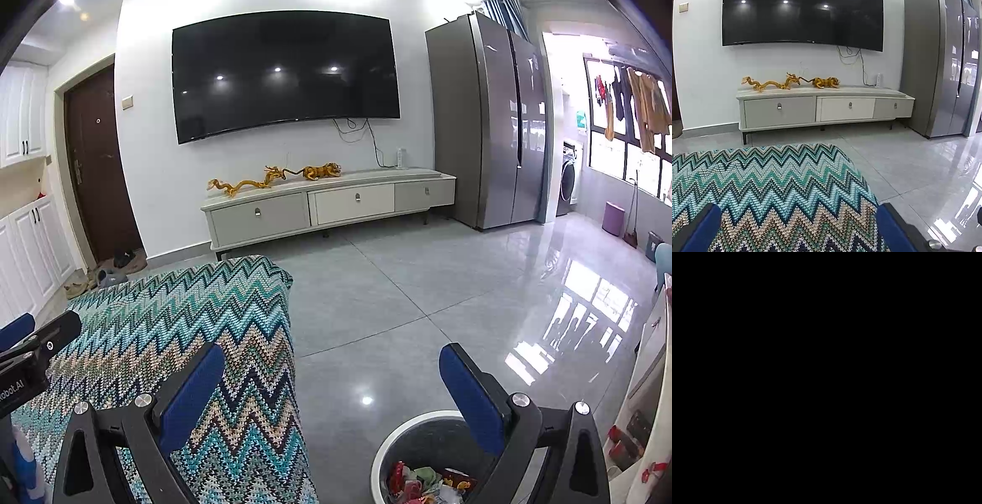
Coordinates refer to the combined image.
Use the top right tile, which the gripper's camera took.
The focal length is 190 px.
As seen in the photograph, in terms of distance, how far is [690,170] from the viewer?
0.351 meters

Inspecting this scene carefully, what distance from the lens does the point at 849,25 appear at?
5.496ft

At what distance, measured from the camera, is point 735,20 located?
4.113ft

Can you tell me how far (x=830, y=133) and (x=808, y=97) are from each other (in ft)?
1.441

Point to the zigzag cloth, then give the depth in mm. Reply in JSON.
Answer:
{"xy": [746, 188], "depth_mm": 329}

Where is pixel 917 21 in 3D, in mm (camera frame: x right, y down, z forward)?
(1078, -1229, 1779)

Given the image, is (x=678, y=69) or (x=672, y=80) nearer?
(x=678, y=69)

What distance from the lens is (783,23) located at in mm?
1439

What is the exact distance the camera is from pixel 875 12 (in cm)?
170.9

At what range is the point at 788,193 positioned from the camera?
334 mm

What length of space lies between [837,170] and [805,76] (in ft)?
4.813

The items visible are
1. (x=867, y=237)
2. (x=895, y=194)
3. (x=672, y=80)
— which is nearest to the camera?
(x=867, y=237)

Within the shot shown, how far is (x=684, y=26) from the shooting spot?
3.702 ft

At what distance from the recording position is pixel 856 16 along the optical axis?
165.8cm

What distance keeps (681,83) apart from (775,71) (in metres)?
0.883

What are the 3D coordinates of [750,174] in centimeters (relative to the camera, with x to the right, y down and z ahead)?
(-16.4, 10.2, 37.3)

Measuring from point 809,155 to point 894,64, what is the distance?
203.8cm

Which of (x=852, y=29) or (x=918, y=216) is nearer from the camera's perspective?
(x=918, y=216)
